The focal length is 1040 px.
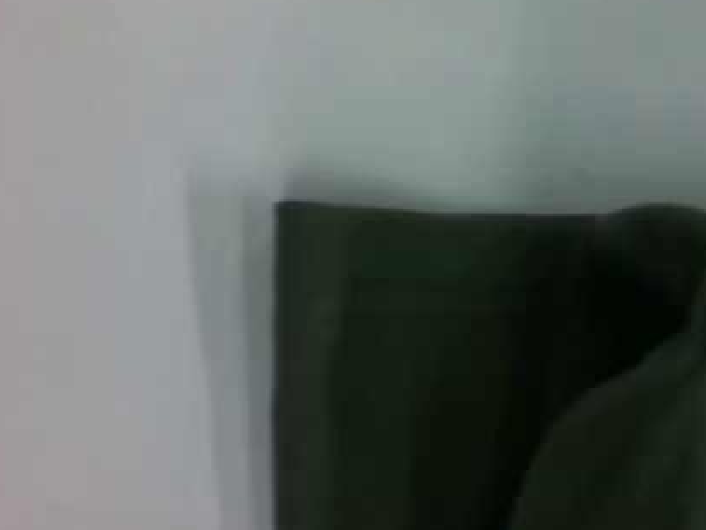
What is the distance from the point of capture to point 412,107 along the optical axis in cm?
20.3

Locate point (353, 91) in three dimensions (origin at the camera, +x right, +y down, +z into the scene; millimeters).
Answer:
(0, -33, 198)

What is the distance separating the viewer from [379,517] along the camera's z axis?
18.2 centimetres

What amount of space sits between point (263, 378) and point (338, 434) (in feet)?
0.055

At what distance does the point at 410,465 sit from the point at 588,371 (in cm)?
3.7

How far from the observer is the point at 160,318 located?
0.179 m

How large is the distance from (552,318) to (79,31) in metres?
0.097

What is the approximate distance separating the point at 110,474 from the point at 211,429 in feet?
0.059

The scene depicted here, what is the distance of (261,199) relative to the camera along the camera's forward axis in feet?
0.619

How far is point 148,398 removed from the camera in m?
0.177

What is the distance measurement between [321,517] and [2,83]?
0.299 ft

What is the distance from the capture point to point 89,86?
178 mm

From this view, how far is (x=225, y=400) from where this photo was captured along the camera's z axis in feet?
0.599

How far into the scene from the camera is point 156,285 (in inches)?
7.07

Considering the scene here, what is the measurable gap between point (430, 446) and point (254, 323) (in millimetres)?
38

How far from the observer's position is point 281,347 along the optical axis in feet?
0.615

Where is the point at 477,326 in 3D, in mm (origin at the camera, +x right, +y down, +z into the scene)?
(23, 11, 188)

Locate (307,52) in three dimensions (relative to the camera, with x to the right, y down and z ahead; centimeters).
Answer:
(-0.8, -4.0, 19.5)
